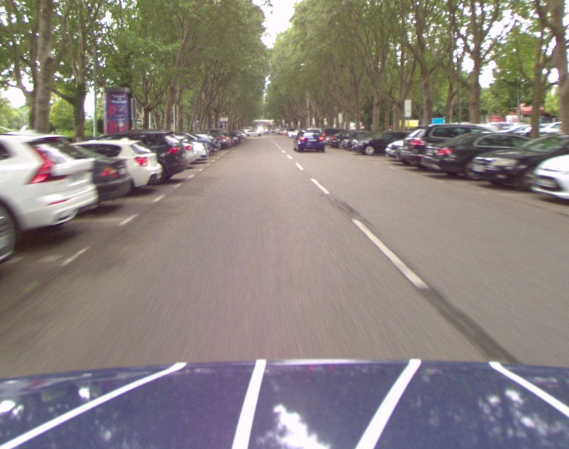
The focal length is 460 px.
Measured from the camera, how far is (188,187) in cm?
1317

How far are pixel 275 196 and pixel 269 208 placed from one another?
1.76 m

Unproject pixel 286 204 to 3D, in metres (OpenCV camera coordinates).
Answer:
(0.00, -0.45, 9.84)

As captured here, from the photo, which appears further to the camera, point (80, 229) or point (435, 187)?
point (435, 187)

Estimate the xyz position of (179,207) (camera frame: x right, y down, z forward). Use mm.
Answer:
(-2346, -385, 9960)

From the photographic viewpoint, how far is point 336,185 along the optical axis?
506 inches

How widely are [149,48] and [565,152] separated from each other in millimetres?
22555

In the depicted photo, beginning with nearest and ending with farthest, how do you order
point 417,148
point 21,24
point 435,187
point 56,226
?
1. point 56,226
2. point 435,187
3. point 417,148
4. point 21,24

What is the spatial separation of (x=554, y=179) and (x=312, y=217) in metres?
5.00

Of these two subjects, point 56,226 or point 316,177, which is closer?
point 56,226

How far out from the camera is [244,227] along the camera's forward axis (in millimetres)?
7887

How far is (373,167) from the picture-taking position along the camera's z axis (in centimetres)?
1870

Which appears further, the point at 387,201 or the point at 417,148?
the point at 417,148

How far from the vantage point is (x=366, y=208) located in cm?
934

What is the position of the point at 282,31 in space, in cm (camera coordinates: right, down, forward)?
(-50, -3190, 7131)

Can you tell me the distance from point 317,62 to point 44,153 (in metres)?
49.2

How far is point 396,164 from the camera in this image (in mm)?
20283

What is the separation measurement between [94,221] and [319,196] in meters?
5.03

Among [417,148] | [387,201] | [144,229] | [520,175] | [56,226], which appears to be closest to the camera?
[56,226]

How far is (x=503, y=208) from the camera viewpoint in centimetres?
957

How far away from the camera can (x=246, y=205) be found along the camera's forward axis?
10019mm

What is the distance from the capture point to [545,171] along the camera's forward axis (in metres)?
9.82

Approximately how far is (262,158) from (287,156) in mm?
1488
